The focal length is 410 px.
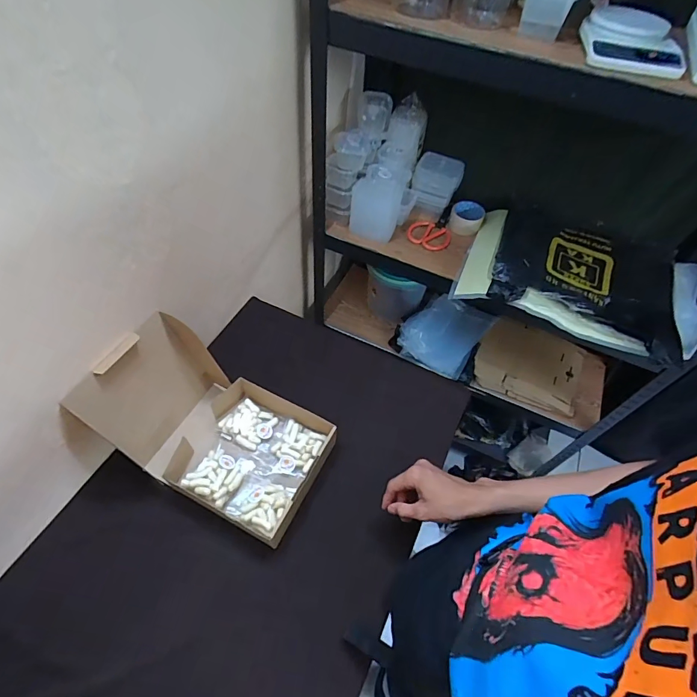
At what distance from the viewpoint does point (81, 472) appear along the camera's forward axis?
2.171ft

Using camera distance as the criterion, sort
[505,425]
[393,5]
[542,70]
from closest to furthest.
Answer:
[542,70], [393,5], [505,425]

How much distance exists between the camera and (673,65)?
1.849ft

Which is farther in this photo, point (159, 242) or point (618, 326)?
point (618, 326)

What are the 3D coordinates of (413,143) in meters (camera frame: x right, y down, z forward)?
(0.154, -0.484, 0.957)

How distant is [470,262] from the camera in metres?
0.970

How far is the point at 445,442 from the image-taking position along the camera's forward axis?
776 millimetres

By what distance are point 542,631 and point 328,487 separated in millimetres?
490

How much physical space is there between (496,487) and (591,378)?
2.787 ft

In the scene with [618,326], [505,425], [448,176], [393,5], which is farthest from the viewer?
[505,425]

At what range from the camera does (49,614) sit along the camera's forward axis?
59.6 centimetres

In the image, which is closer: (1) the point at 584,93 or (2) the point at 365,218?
(1) the point at 584,93

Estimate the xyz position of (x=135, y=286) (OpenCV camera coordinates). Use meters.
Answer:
(-0.327, -0.095, 0.622)

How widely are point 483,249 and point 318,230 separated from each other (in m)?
0.408

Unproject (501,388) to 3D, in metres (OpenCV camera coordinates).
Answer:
(0.441, 0.116, 1.171)

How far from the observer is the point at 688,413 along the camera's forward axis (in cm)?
121.8

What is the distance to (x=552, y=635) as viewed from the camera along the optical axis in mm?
267

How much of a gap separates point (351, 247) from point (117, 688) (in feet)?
3.018

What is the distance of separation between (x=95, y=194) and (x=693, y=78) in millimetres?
821

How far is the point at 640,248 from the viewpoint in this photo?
37.95 inches

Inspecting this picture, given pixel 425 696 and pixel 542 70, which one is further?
pixel 542 70

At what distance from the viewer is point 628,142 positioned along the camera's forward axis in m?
0.842

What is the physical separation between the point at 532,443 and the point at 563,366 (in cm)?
38.6
